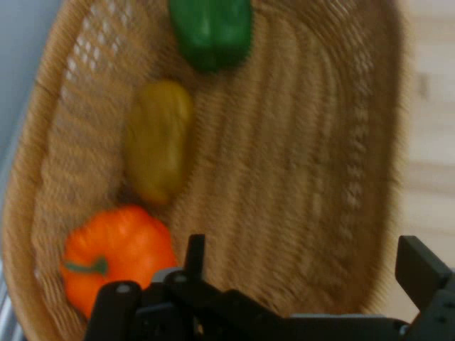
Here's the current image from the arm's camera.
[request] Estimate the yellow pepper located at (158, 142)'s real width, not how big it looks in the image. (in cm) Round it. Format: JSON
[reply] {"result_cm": 5}
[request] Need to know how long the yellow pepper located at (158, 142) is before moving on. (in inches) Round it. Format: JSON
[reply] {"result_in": 4}
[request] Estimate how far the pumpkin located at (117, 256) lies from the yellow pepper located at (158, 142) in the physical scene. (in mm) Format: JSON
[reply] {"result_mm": 84}
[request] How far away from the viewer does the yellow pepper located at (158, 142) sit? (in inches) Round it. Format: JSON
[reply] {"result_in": 12}
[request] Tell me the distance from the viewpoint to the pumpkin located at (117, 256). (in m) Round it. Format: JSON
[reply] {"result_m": 0.30}
